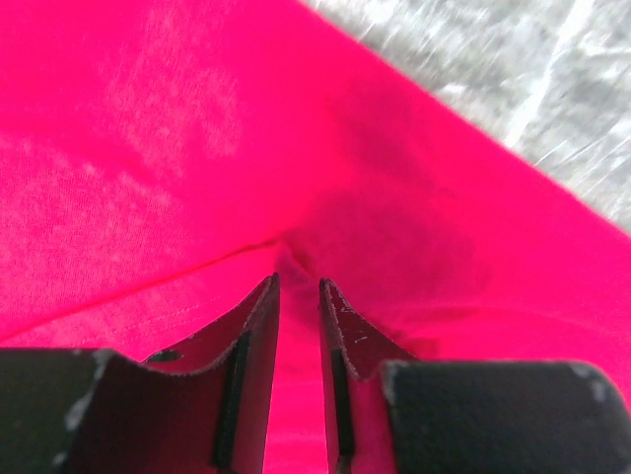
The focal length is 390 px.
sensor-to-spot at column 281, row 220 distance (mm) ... 153
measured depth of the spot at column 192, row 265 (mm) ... 157
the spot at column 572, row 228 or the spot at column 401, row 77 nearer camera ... spot at column 401, row 77
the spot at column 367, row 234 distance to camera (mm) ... 159
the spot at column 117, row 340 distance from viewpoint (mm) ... 166
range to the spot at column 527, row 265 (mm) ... 176
